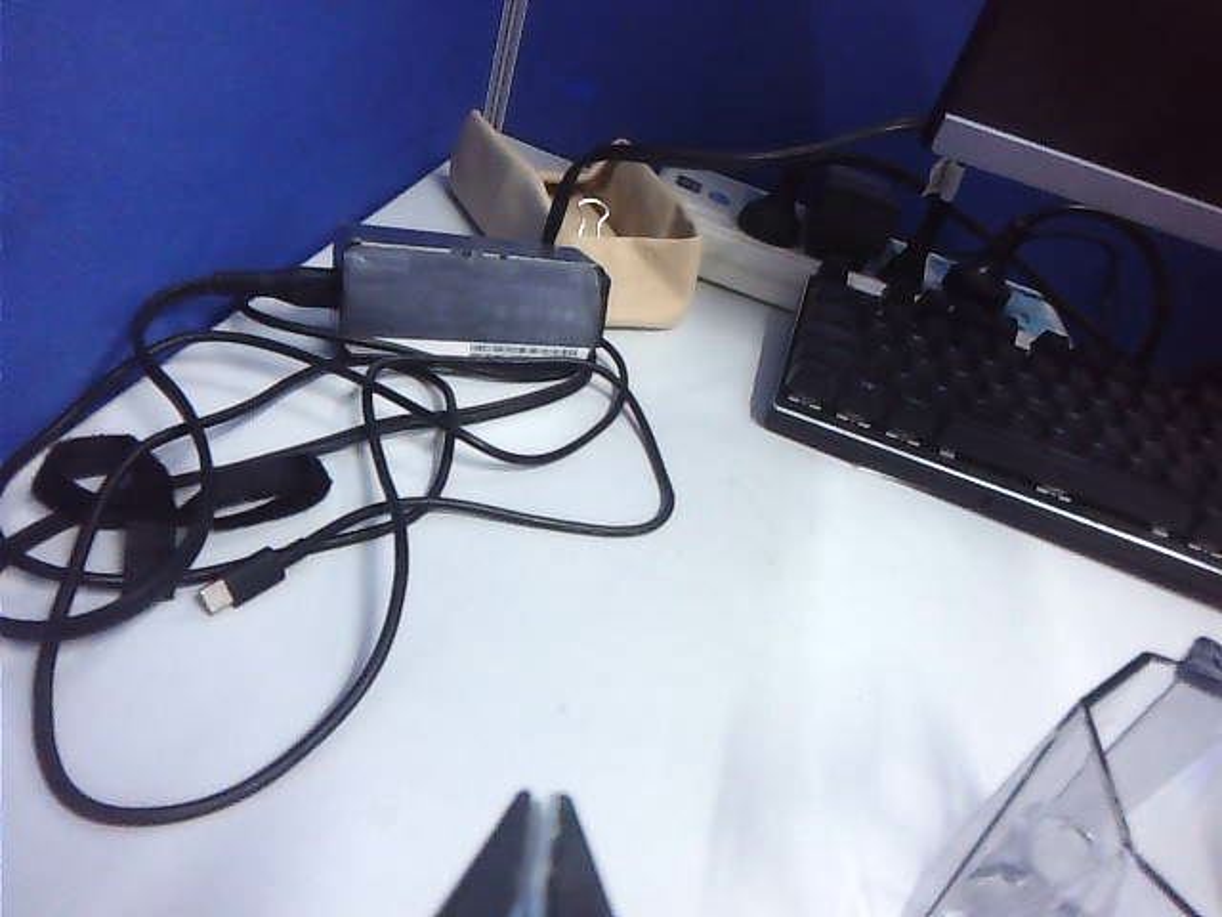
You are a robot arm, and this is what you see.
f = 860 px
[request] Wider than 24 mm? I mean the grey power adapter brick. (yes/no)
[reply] Yes
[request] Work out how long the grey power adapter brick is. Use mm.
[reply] 110
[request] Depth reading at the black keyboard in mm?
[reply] 409
